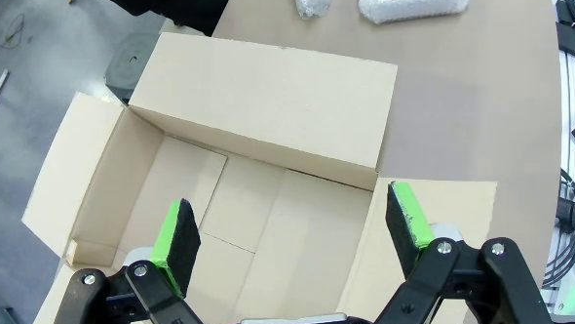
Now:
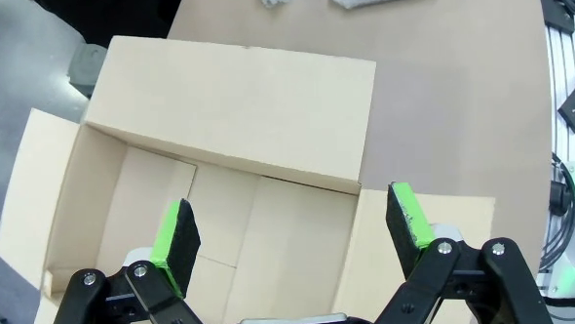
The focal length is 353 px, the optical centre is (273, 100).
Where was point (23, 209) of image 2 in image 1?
[57, 182]
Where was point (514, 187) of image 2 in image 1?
[523, 195]
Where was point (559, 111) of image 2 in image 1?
[573, 133]
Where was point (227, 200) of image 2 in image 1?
[253, 190]
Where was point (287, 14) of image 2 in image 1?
[321, 26]
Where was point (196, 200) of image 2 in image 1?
[224, 189]
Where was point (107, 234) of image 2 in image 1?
[134, 216]
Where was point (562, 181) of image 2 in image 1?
[573, 199]
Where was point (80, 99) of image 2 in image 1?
[116, 100]
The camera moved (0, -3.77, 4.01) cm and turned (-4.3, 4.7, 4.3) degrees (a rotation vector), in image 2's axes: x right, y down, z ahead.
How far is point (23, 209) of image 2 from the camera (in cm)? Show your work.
In image 1: (57, 182)
Lens distortion: too large to triangulate
Estimated depth ≈ 39.2 cm
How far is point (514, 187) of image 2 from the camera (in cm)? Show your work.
In image 1: (523, 195)
Lens distortion: too large to triangulate
Estimated depth ≈ 36.0 cm
